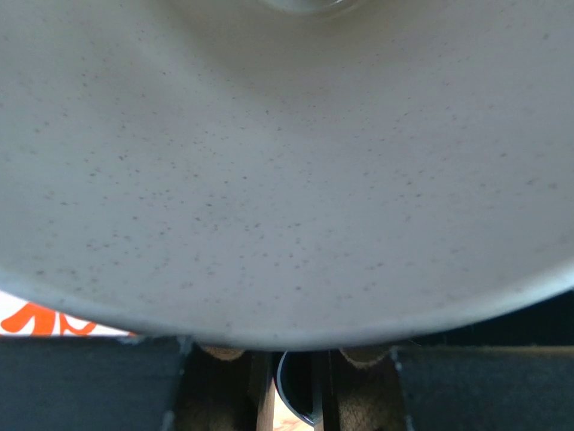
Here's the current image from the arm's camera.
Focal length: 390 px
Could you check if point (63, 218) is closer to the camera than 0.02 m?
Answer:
No
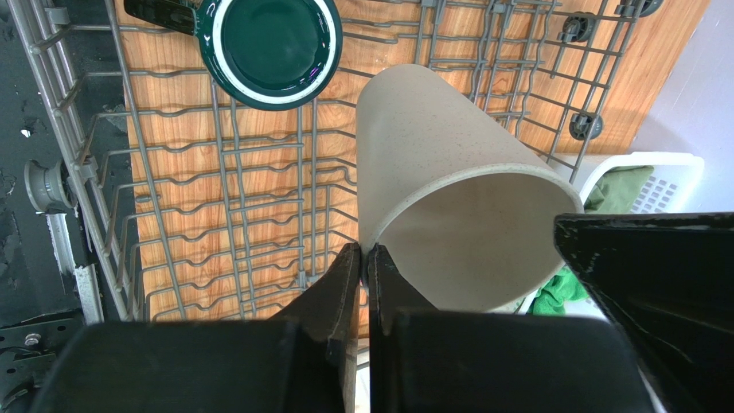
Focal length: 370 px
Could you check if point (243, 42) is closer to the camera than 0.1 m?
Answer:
No
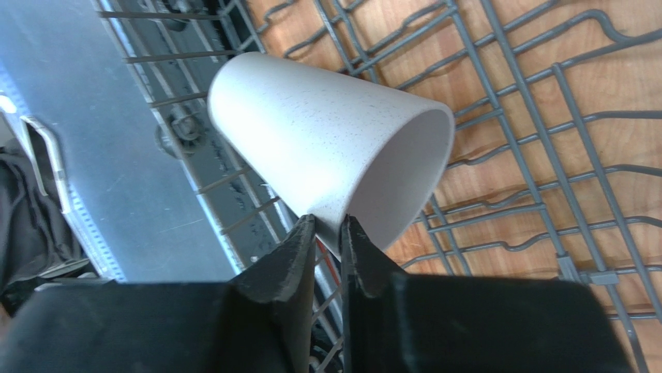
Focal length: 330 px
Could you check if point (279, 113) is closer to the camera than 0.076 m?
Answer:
No
